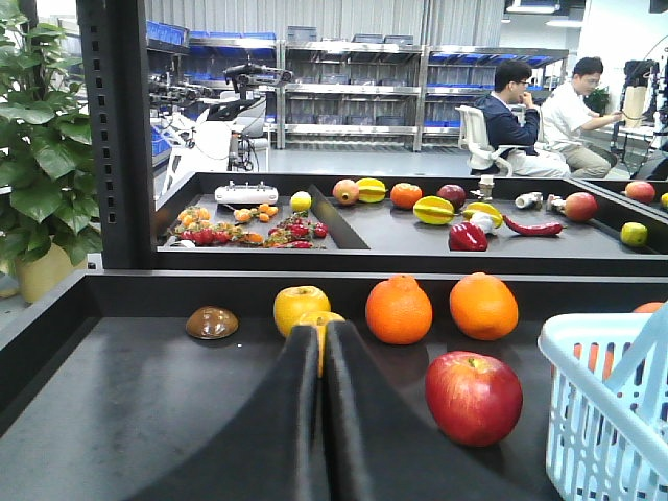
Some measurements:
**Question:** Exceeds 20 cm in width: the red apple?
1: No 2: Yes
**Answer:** 1

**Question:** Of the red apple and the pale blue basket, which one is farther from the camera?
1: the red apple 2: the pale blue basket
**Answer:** 1

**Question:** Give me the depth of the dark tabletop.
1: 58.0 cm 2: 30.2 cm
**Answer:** 1

